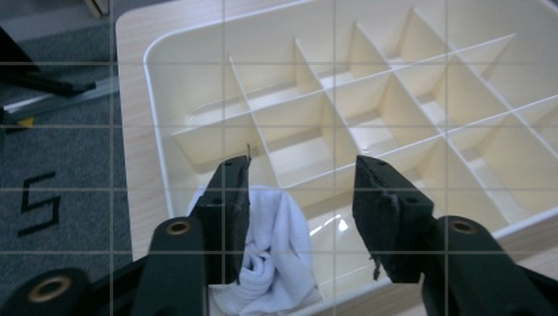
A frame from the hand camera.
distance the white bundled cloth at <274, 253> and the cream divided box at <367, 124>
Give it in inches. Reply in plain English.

My estimate is 6.0 in.

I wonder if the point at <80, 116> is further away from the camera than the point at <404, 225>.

yep

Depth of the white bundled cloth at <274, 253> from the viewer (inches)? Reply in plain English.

Roughly 5.9 in.

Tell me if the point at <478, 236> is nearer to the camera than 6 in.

yep

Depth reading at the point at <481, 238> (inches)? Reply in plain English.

2.4 in, roughly.

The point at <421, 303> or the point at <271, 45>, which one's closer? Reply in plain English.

The point at <421, 303>, it seems.

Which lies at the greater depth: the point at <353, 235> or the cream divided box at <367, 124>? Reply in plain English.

I think the cream divided box at <367, 124>.

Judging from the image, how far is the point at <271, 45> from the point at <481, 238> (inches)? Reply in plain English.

I'd say 8.6 in.

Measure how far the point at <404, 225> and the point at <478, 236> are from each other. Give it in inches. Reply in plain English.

Best guess: 0.6 in.

